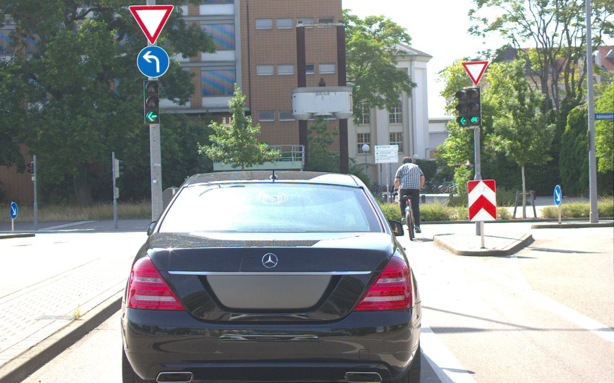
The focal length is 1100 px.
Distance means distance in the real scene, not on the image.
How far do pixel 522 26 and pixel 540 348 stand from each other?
71.1m

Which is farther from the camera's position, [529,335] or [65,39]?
[65,39]

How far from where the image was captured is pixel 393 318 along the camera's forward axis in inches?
237

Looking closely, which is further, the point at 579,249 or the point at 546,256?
the point at 579,249

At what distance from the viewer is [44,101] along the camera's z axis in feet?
228

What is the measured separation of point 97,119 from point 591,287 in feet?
150

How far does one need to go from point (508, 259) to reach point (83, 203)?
154 feet

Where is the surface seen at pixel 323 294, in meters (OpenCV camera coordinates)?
(0.10, 0.58, 5.97)

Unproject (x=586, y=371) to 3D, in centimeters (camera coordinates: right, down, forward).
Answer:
(218, 142, 850)

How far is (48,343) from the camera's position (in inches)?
358

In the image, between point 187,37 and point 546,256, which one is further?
point 187,37

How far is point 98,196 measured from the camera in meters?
63.8

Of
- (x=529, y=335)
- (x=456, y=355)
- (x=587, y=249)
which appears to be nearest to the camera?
(x=456, y=355)

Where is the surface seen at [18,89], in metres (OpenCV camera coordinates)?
(-14.71, -5.00, 56.20)

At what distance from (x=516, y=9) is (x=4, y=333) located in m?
69.2

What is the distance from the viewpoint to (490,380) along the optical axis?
823cm

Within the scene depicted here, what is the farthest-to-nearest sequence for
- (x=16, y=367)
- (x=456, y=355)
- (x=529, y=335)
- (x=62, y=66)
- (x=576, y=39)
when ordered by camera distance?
(x=576, y=39), (x=62, y=66), (x=529, y=335), (x=456, y=355), (x=16, y=367)

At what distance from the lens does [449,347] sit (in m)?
9.61

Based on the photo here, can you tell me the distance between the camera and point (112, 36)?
59.4m

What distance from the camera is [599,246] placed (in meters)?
21.8

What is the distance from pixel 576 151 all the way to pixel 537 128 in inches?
972

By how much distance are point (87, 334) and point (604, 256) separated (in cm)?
1217

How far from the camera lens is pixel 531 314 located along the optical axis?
468 inches
